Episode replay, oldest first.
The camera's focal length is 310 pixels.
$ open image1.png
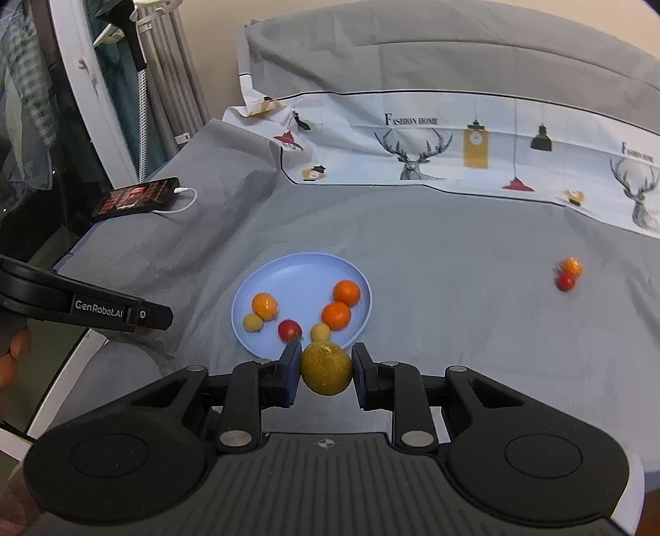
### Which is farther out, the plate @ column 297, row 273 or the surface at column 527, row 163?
the surface at column 527, row 163

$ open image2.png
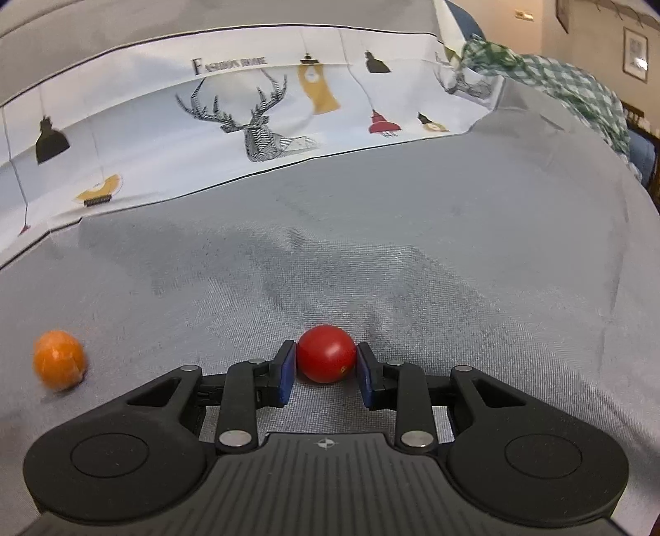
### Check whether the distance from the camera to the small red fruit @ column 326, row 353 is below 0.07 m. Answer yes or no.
no

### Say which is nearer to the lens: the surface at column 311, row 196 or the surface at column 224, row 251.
the surface at column 224, row 251

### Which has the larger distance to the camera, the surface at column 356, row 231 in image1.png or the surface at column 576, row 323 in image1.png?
the surface at column 356, row 231 in image1.png

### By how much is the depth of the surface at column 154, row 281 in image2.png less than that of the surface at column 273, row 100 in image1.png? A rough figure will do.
0.41 m

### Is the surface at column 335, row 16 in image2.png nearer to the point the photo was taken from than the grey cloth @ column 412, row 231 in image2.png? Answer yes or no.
no

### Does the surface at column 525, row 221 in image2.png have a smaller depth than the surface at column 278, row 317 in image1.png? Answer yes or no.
yes

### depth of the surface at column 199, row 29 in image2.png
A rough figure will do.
~0.32 m

